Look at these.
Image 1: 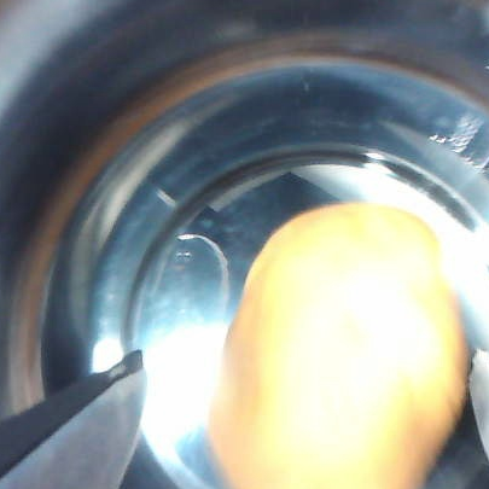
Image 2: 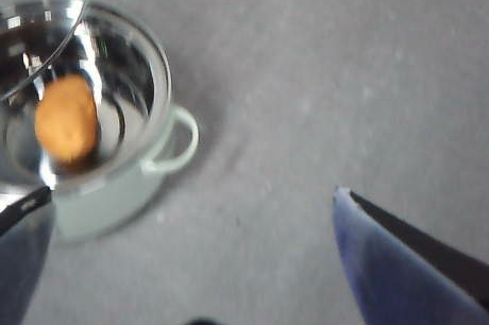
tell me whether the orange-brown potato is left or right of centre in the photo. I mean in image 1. right
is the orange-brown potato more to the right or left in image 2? left
